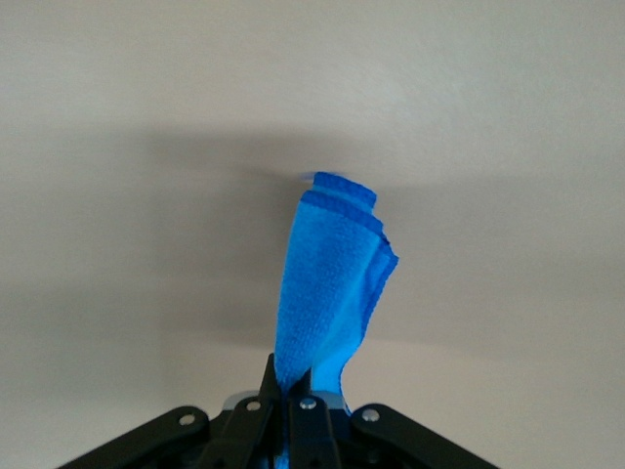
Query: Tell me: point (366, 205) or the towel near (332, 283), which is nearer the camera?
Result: towel near (332, 283)
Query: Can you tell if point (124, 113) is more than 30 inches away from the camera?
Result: Nope
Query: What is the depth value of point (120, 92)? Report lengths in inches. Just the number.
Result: 11.4
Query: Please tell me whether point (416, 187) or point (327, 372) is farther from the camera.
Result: point (416, 187)
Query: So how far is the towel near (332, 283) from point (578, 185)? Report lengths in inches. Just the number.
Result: 10.2
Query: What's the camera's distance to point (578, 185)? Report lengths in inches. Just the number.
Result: 11.6
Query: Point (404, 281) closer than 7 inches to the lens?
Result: Nope
